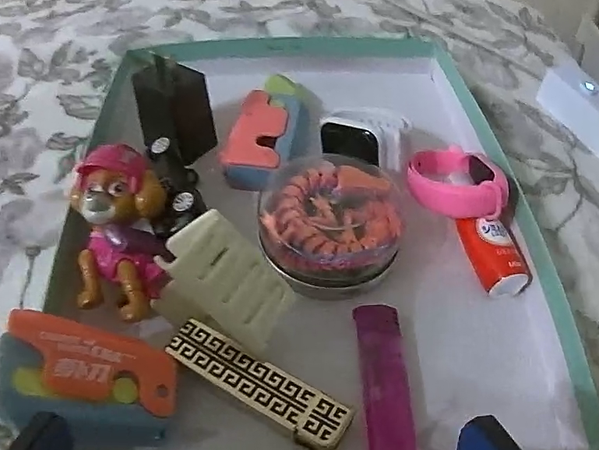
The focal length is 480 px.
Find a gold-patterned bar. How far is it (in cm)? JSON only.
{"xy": [265, 387], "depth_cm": 18.2}
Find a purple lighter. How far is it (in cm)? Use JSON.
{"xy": [385, 399], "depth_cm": 18.5}
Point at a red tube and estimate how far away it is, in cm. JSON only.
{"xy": [498, 255], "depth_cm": 21.1}
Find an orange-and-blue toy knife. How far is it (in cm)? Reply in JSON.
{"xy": [89, 384], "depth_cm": 16.5}
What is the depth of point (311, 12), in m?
0.390
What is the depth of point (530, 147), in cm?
28.5
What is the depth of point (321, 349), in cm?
20.9
